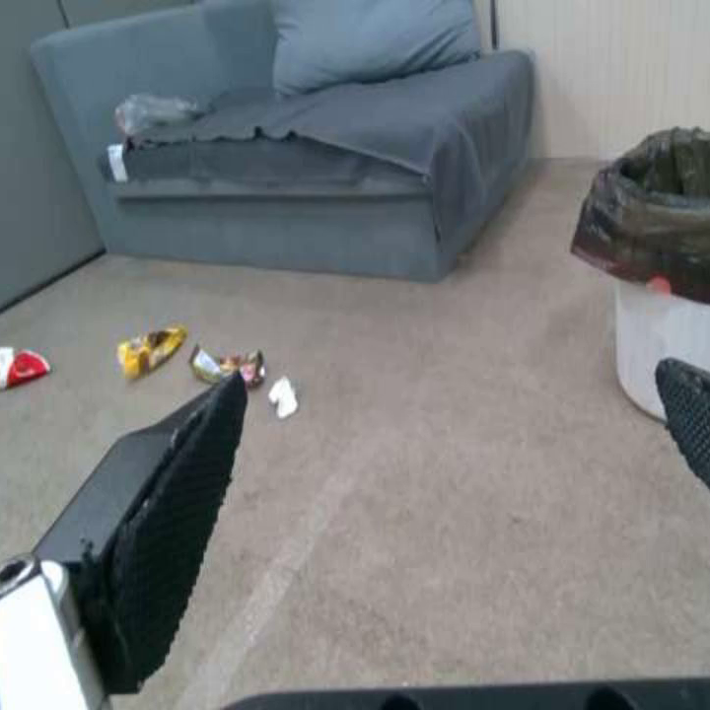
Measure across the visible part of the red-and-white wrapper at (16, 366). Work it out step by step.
Actual size: about 9.8 cm
Endpoints: (11, 348), (22, 384)
Apparent size = sqrt((22 - 11)^2 + (384 - 348)^2) = 38 px
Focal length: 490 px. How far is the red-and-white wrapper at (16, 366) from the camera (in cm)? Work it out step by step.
Distance = focal length * actual size / apparent size = 490 * 9.8 / 38 = 126.4 cm
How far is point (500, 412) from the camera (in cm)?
83.9
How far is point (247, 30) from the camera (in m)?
1.98
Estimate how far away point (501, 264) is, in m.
1.25
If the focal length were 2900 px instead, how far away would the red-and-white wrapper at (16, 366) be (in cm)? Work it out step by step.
Distance = focal length * actual size / apparent size = 2900 * 9.8 / 38 = 747.9 cm
